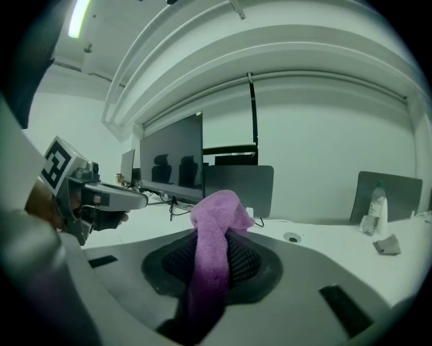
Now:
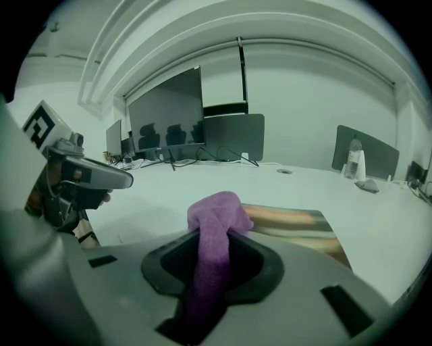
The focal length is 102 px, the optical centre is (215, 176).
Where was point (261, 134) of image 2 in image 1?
[270, 188]
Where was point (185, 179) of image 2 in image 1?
hidden
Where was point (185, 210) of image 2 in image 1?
hidden
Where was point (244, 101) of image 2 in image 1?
[254, 142]
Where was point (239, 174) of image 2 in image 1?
hidden
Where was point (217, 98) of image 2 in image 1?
[226, 139]
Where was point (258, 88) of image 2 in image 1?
[269, 129]
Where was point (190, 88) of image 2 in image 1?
[192, 137]
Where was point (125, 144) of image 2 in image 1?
[136, 173]
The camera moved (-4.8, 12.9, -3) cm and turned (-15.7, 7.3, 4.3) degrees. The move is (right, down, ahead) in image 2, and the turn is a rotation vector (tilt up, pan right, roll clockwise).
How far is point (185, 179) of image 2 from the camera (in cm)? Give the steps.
Match in image 1: hidden, so can't triangulate
Depth ≈ 36.8 cm
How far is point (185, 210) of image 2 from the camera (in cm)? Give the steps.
Match in image 1: hidden, so can't triangulate
Depth ≈ 20.2 cm
